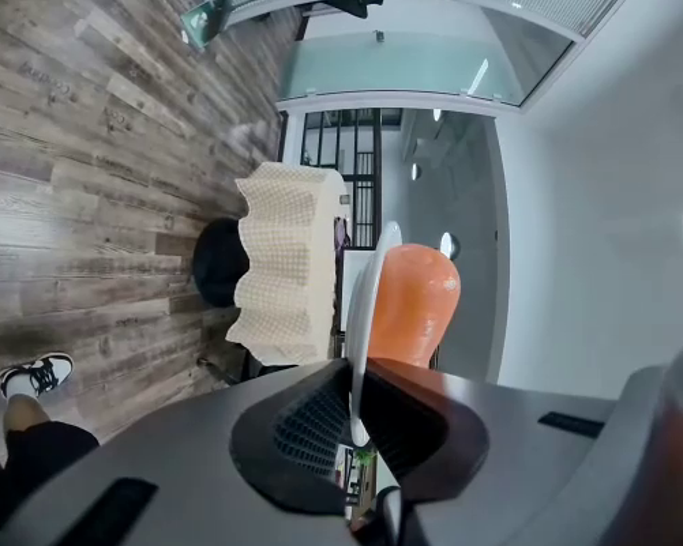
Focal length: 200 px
Taking depth into account, what's the distance between the spot at pixel (236,238) and the spot at pixel (221,270), in metres?
about 0.216 metres
From where this photo was taken, how far away is the spot at pixel (265,83), in metres?
about 1.249 metres
When you look at this photo, can you tell me which of the two, the spot at pixel (236,238) or the spot at pixel (263,181), is positioned farther away from the camera that took it?
the spot at pixel (236,238)
Estimate the camera's range to the spot at pixel (310,108). Measure in metres.
about 1.549 metres
Where along the depth axis is the spot at pixel (221,270), counting from the camera, in metres?
about 1.050 metres
From the viewpoint of this shot, is the spot at pixel (340,307) under 0.6 metres away?
no
Say the depth of the spot at pixel (222,241). Measure in metres.
about 1.078 metres
